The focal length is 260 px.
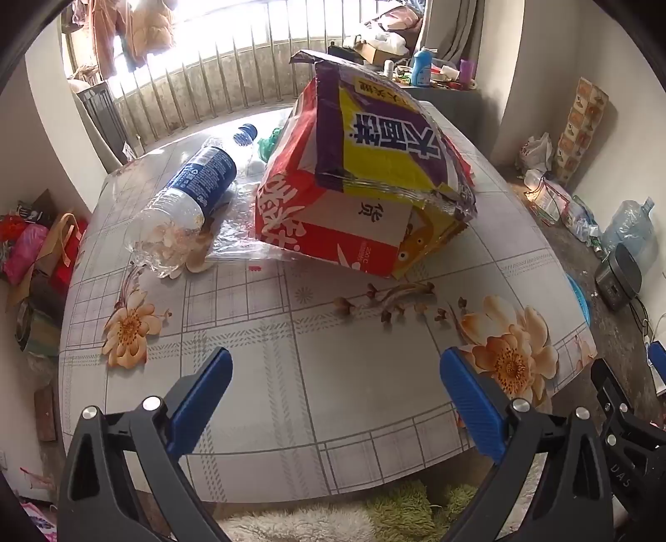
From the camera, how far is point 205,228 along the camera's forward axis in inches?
9.96

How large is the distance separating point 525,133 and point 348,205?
1537mm

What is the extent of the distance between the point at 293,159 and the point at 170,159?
39.1 centimetres

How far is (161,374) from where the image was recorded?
0.17 meters

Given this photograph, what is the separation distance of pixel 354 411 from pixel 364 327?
2.45 inches

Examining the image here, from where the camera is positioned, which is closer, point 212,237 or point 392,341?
point 392,341

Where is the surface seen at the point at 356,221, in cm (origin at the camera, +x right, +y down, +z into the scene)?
(1.9, -5.0, 21.1)

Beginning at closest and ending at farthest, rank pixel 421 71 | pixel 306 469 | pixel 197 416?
pixel 197 416 < pixel 306 469 < pixel 421 71

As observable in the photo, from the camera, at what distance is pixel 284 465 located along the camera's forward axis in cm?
13.1

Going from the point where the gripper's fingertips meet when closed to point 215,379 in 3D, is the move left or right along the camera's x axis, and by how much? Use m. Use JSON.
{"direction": "left", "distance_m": 0.048}

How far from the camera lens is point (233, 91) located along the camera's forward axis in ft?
5.32

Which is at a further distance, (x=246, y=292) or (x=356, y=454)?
(x=246, y=292)

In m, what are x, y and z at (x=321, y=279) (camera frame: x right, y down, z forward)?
(-0.010, -0.001, 0.212)

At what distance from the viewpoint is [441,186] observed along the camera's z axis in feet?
0.50

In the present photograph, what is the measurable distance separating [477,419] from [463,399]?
0.01m

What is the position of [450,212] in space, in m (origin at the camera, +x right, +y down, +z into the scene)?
(0.084, -0.049, 0.167)

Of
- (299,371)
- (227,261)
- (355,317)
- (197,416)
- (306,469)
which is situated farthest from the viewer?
(227,261)

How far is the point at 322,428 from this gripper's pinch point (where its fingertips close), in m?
0.06

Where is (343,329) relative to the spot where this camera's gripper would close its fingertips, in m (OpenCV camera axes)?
(0.007, 0.001, 0.056)

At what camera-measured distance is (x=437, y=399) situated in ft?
0.50

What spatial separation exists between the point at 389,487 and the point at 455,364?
10.9 centimetres

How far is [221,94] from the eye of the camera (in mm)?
1597

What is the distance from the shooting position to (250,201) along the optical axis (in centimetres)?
26.6

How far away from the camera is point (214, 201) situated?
0.793 ft

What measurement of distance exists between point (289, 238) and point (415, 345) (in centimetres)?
14.2

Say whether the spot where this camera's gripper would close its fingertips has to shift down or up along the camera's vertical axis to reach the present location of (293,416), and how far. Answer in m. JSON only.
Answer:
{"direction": "down", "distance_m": 0.054}
